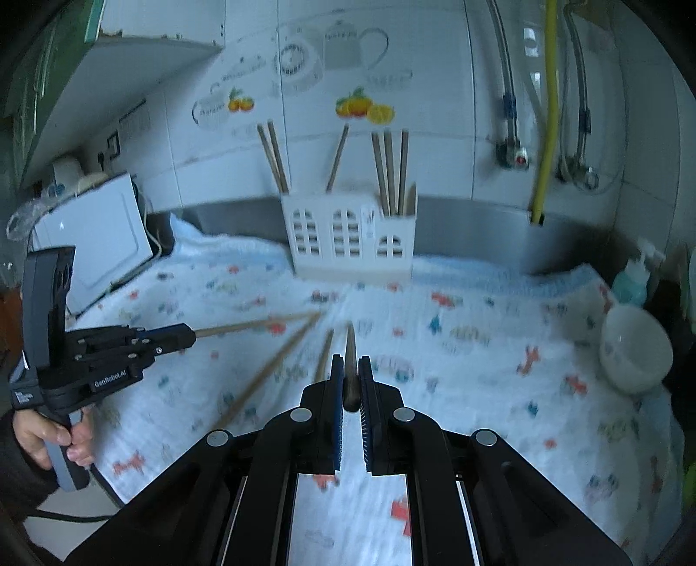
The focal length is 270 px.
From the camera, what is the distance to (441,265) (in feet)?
1.422

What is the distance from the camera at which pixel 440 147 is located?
1.206 ft

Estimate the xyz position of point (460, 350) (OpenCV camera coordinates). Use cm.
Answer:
(12.8, 6.1, 28.0)

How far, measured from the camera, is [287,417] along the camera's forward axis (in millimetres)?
75

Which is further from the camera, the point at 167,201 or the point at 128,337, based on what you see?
the point at 167,201

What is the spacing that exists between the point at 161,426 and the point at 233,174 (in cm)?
48.4

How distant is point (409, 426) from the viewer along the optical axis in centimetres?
6.9

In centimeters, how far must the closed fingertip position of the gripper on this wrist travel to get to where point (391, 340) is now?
18.3

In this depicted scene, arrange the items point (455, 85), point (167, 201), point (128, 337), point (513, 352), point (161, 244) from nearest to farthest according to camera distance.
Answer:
point (128, 337), point (513, 352), point (455, 85), point (167, 201), point (161, 244)

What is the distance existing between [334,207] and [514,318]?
28.7cm

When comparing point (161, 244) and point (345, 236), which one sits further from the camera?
point (161, 244)

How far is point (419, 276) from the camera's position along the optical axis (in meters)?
0.417

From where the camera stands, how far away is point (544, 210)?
14.05 inches

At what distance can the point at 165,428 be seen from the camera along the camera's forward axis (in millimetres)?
206

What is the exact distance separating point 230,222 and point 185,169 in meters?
0.197

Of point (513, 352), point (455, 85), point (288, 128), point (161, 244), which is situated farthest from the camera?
point (161, 244)

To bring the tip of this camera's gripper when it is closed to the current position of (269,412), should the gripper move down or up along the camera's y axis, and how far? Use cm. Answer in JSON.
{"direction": "down", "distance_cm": 7.5}

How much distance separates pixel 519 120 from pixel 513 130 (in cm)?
4.6

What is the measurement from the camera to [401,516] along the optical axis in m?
0.145

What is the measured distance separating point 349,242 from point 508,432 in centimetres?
30.7

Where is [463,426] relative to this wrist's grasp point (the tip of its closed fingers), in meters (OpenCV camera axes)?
(0.103, 0.080, 0.074)

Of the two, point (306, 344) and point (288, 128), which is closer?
point (306, 344)

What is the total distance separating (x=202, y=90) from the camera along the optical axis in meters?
0.381

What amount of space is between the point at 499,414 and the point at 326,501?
172 mm

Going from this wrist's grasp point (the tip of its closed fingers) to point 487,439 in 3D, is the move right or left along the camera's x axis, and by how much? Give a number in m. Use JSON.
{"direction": "right", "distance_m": 0.037}

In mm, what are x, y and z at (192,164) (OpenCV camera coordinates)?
(-360, -306, 491)

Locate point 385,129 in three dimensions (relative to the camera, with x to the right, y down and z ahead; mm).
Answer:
(63, -272, 375)
